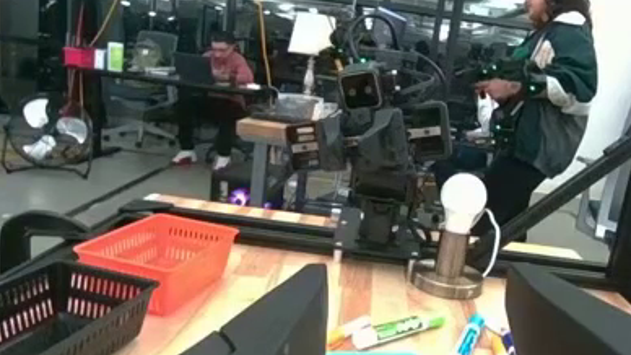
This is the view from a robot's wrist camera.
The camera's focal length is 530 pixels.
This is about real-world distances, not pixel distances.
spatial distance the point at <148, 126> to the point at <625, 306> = 4645 millimeters.
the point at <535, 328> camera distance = 87 millimeters.
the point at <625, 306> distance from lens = 668 millimeters.
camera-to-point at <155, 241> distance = 675 millimeters.
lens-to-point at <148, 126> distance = 4871 millimeters.
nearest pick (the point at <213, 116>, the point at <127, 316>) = The point at <127, 316>.
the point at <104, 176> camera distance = 4256 millimeters.
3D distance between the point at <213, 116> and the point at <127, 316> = 3983 millimeters.
